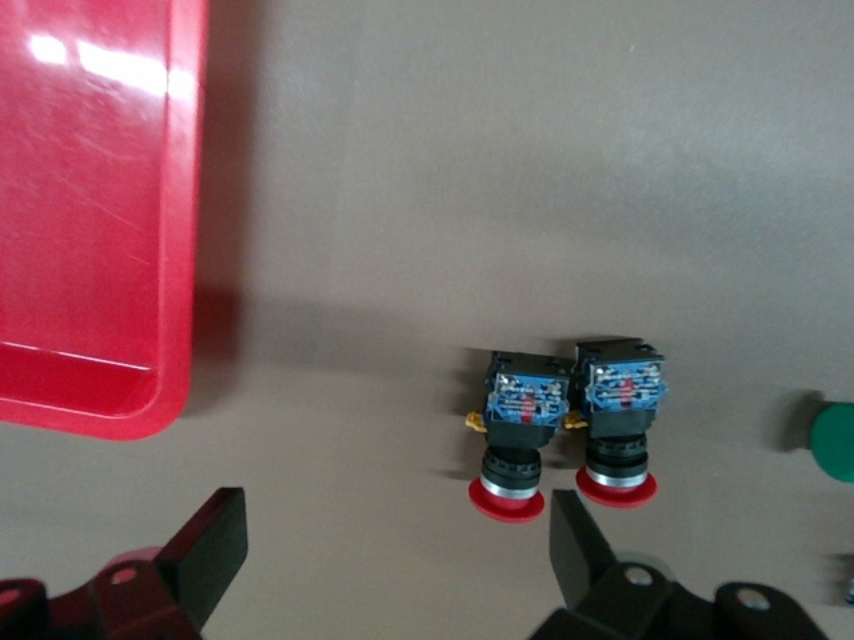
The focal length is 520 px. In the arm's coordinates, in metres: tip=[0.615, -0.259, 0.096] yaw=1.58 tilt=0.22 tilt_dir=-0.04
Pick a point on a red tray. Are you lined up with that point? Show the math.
Red tray: at (99, 76)
Going straight down, the gripper lands at: (412, 386)
Gap right in the image ≈ -0.127 m
Gap up in the image ≈ 0.146 m
Image right, in the arm's axes = (cos(yaw), sin(yaw)) = (cos(1.58), sin(1.58)) = (-0.009, 1.000)
Image up, in the arm's axes = (-sin(yaw), cos(yaw)) = (-1.000, -0.009)
Move = gap right · image right + gap up · image up = -0.127 · (-0.009, 1.000) + 0.146 · (-1.000, -0.009) = (-0.145, -0.128) m
Target = tip + move = (0.615, -0.259) + (-0.145, -0.128) = (0.470, -0.387) m
Length of the move = √((-0.145)² + (-0.128)²) = 0.193 m
Lined up (within 0.02 m)? 0.193 ≥ 0.02, so no
